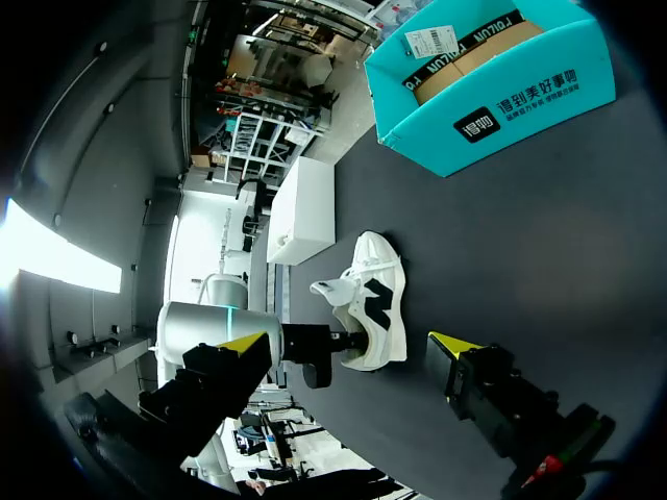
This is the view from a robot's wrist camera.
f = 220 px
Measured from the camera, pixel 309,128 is 119 inches away.
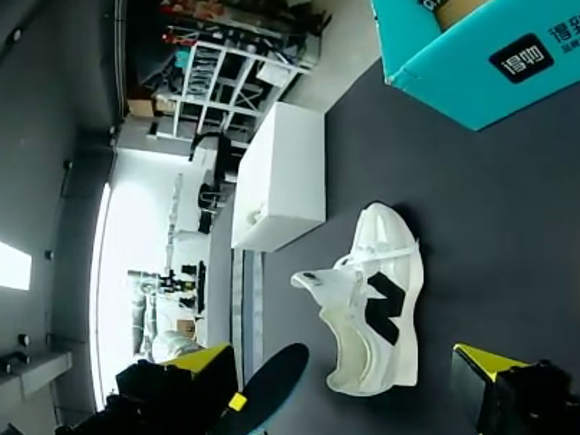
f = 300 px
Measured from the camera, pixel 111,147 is 182 inches away.
